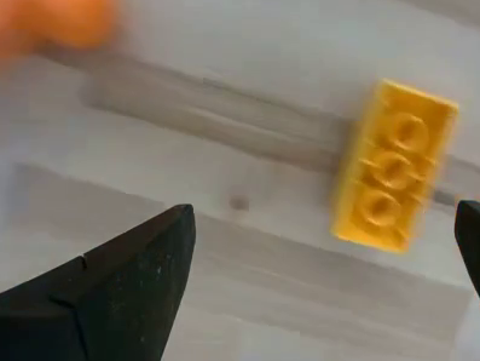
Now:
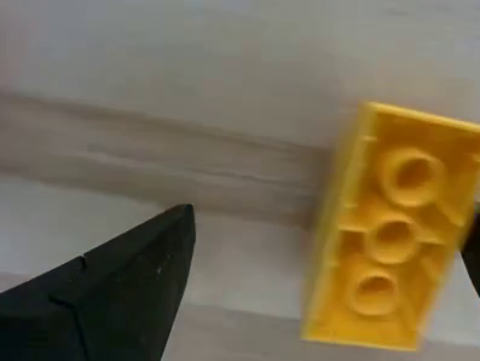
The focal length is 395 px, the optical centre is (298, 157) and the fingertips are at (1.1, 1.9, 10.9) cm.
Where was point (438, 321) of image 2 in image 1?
[420, 255]
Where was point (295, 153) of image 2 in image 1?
[328, 120]
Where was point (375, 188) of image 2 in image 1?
[385, 137]
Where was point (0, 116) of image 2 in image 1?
[145, 80]
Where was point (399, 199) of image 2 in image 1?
[400, 145]
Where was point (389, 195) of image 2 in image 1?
[394, 142]
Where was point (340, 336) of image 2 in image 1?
[355, 238]
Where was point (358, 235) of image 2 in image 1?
[372, 167]
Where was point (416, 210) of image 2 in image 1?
[410, 155]
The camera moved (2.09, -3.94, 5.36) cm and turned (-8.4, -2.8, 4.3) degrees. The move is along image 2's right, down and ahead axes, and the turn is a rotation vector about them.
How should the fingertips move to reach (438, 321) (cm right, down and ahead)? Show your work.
In image 1: (420, 255)
Lens distortion: small
Corrected for the turn = (420, 255) rotated by (8.4, 2.8, -4.3) degrees = (443, 186)
Parallax in y = 186 - 321 = -135 px
Pixels from centre = 186 - 157 = 29 px
Depth = (focal length · move down - pixels from centre · move ahead) / parallax = (395 · (-3.94) - 29 · 5.36) / (-135) = (-1556.3 - 155.44) / (-135) = -1711.74 / (-135) = 12.7 cm
Right of the camera = (x - centre x) · depth / focal length = (438 - 298) · 12.7 / 395 = 4.5 cm
Down from the camera = (y - centre y) · depth / focal length = (321 - 157) · 12.7 / 395 = 5.3 cm
From the fingertips = (right, down, depth) - fingertips = (4.5, 5.3, 12.7) - (1.1, 1.9, 10.9) = (3.4, 3.4, 1.8) cm
Would the fingertips close on that exact spot? no
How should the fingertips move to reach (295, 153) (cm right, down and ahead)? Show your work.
In image 1: (328, 120)
Lens distortion: small
Corrected for the turn = (328, 120) rotated by (8.4, 2.8, -4.3) degrees = (343, 57)
Parallax in y = 57 - 153 = -96 px
Pixels from centre = 57 - 157 = -100 px
Depth = (focal length · move down - pixels from centre · move ahead) / parallax = (395 · (-3.94) - (-100) · 5.36) / (-96) = (-1556.3 - (-536)) / (-96) = -1020.3 / (-96) = 10.6 cm
Right of the camera = (x - centre x) · depth / focal length = (295 - 298) · 10.6 / 395 = -0.1 cm
Down from the camera = (y - centre y) · depth / focal length = (153 - 157) · 10.6 / 395 = -0.1 cm
From the fingertips = (right, down, depth) - fingertips = (-0.1, -0.1, 10.6) - (1.1, 1.9, 10.9) = (-1.2, -2.0, -0.3) cm
Would the fingertips close on that exact spot? no
